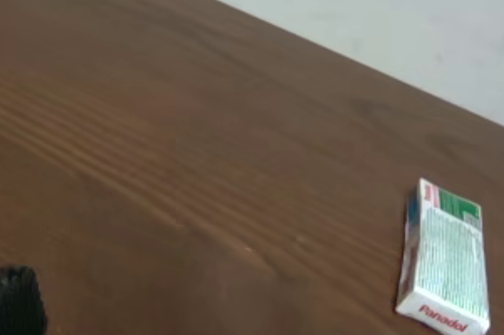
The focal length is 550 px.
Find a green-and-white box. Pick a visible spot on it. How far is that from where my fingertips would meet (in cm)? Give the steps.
Where the fingertips would meet: pixel (281, 291), depth ≈ 9.5 cm
Green-and-white box: pixel (444, 275), depth ≈ 32.7 cm
Forward = object depth - fingertip depth = 32.7 - 9.5 = 23.2 cm
Right of the fingertips ≈ 9.6 cm
Down from the fingertips ≈ 7.3 cm
Total distance = √(forward² + right² + down²) = √(23.2² + 9.6² + 7.3²) = 26.1 cm
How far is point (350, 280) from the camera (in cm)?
34.2
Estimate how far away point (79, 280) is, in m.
0.28
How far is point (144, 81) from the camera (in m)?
0.46
